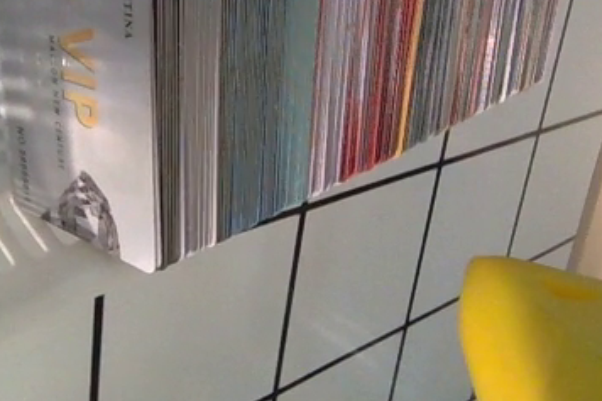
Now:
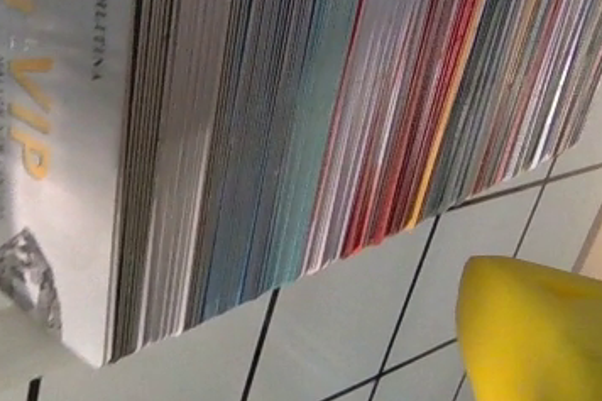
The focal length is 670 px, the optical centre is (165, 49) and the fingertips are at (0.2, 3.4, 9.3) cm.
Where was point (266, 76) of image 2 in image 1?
[257, 27]
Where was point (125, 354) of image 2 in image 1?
[172, 262]
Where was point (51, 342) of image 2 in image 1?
[112, 261]
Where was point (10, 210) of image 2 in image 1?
[69, 159]
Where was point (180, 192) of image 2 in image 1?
[201, 121]
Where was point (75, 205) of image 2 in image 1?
[121, 142]
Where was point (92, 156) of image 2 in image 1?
[130, 100]
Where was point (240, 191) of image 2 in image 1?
[249, 122]
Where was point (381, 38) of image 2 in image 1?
out of view
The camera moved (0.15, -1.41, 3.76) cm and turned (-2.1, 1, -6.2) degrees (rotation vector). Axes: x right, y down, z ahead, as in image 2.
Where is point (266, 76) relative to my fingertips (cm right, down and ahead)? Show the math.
In image 1: (257, 27)
Lens distortion: small
With the camera's turn undone = (257, 27) rotated by (2.1, -1, 6.2) degrees = (248, 12)
Parallax in y = 12 − 76 = -64 px
Pixels from centre = 12 − 49 = -37 px
Depth = (focal length × move down − pixels from centre × move ahead) ÷ parallax = (670 × (-1.41) − (-37) × 3.76) ÷ (-64) = (-944.7 − (-139.12)) ÷ (-64) = -805.58 ÷ (-64) = 12.6 cm
Right of the camera = (x − centre x) × depth ÷ focal length = (266 − 165) × 12.6 ÷ 670 = 1.9 cm
Down from the camera = (y − centre y) × depth ÷ focal length = (76 − 49) × 12.6 ÷ 670 = 0.5 cm
From the fingertips = (right, down, depth) − fingertips = (1.9, 0.5, 12.6) − (0.2, 3.4, 9.3) = (1.7, -2.9, 3.3) cm
If I closed now, would that point be between the fingertips? no
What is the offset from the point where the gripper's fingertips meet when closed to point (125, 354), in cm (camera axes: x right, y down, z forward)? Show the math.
In image 1: (172, 262)
Lens distortion: small
With the camera's turn undone = (172, 262) rotated by (2.1, -1, 6.2) degrees = (139, 234)
Parallax in y = 234 − 354 = -120 px
Pixels from centre = 234 − 49 = 185 px
Depth = (focal length × move down − pixels from centre × move ahead) ÷ parallax = (670 × (-1.41) − 185 × 3.76) ÷ (-120) = (-944.7 − 695.6) ÷ (-120) = -1640.3 ÷ (-120) = 13.7 cm
Right of the camera = (x − centre x) × depth ÷ focal length = (125 − 165) × 13.7 ÷ 670 = -0.8 cm
Down from the camera = (y − centre y) × depth ÷ focal length = (354 − 49) × 13.7 ÷ 670 = 6.2 cm
From the fingertips = (right, down, depth) − fingertips = (-0.8, 6.2, 13.7) − (0.2, 3.4, 9.3) = (-1.0, 2.8, 4.4) cm
If I closed now, would that point be between the fingertips? no
